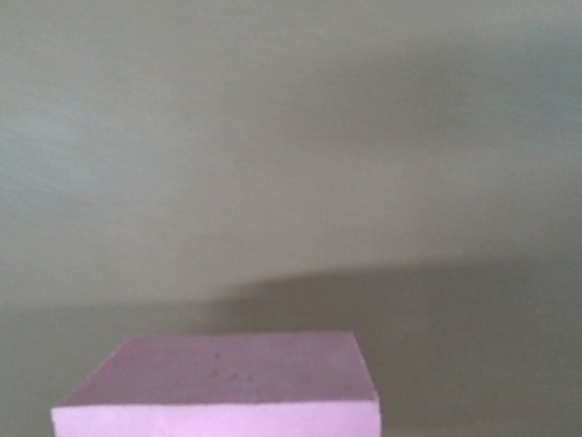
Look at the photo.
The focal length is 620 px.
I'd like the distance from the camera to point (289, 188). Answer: 22.3 cm
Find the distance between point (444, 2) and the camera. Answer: 21.3 cm
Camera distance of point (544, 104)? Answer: 21.8 cm
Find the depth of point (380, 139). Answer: 22.0 cm
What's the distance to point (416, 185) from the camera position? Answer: 22.2 cm
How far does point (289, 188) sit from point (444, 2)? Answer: 8.0 cm
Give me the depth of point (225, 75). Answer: 21.8 cm
